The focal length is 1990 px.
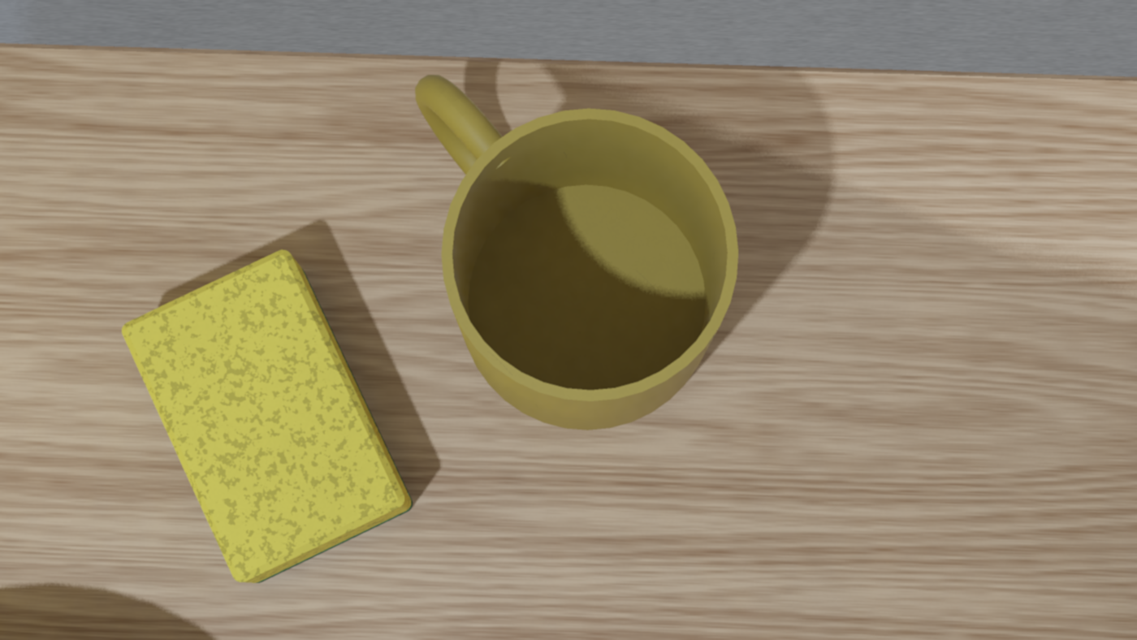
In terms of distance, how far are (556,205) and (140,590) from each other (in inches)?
7.09

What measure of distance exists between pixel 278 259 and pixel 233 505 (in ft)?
0.249

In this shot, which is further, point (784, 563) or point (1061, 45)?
point (1061, 45)

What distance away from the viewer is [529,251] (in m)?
0.639

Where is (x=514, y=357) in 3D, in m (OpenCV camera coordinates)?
(-0.017, 0.012, 0.634)

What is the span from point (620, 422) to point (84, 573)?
0.176m

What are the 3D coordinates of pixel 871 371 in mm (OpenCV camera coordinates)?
(97, 17, 638)

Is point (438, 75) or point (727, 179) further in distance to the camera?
point (727, 179)

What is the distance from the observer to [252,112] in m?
0.650

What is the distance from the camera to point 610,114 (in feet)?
1.821

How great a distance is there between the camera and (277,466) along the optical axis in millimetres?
599

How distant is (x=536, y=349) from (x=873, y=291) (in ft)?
0.363

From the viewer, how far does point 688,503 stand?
0.632m

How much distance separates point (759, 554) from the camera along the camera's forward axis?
630 mm

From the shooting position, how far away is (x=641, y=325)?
25.03 inches

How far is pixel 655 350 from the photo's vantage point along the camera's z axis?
63.5 centimetres
